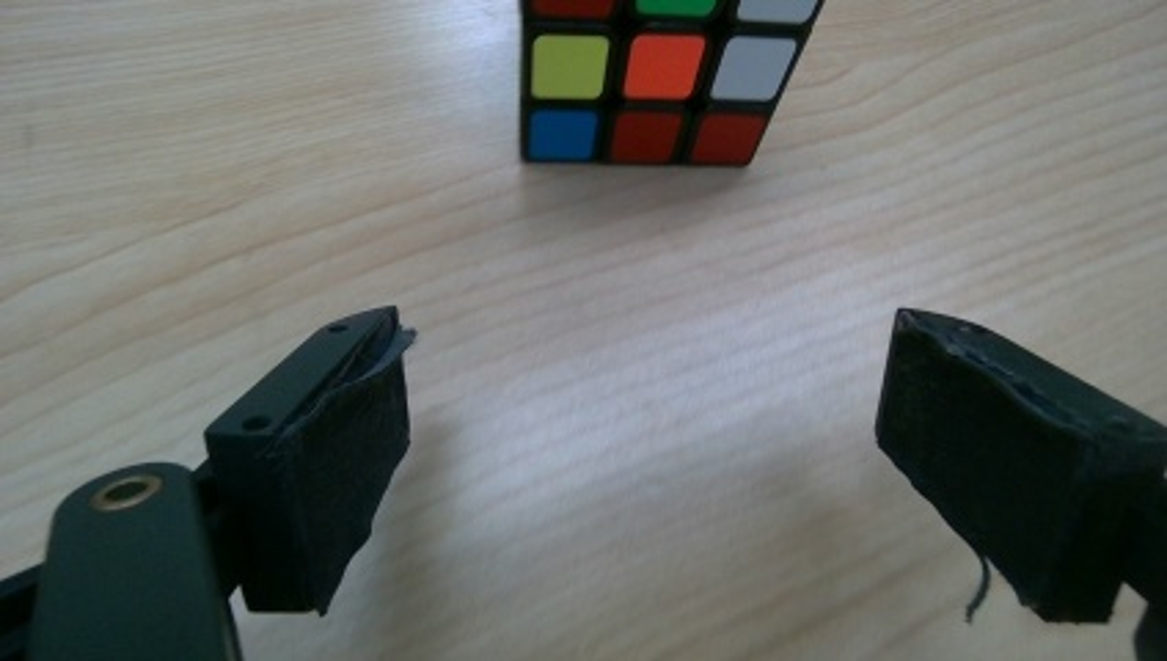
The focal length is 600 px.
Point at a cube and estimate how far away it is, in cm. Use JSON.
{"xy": [661, 78], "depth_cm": 12.5}
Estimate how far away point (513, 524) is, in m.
0.105
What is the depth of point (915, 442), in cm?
8.5
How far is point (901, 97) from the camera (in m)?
0.163
